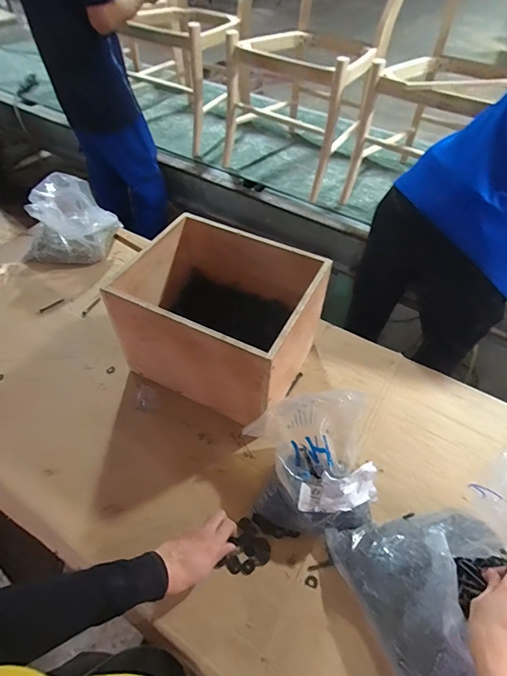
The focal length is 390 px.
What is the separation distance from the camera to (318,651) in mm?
532

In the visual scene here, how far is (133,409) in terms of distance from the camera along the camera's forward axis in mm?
789

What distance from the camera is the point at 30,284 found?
1082 mm

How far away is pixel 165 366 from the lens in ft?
2.469

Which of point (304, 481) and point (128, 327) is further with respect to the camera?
point (128, 327)

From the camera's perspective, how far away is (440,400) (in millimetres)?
796

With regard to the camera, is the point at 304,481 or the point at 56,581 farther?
the point at 304,481

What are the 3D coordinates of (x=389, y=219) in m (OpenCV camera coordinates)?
(0.326, -0.282, 0.933)

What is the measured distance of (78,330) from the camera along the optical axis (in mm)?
930

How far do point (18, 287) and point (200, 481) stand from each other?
76.3cm

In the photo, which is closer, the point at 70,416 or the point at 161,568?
the point at 161,568

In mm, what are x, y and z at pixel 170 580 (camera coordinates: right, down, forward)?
(-113, 328, 529)

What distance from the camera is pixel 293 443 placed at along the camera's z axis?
655 millimetres

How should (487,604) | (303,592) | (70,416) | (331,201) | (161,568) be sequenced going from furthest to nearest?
(331,201) > (70,416) > (303,592) > (161,568) > (487,604)

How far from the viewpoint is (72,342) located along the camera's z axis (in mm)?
909

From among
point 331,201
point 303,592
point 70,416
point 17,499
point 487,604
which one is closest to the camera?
point 487,604

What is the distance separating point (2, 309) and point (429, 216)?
1.054 meters

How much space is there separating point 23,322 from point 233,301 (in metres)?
0.533

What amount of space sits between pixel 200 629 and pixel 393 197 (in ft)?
2.908

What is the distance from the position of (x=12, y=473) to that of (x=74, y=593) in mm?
339

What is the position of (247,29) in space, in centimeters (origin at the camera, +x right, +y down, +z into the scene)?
(-2.5, -123.8, 157.0)

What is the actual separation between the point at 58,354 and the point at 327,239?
100.7cm

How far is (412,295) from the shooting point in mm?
1063
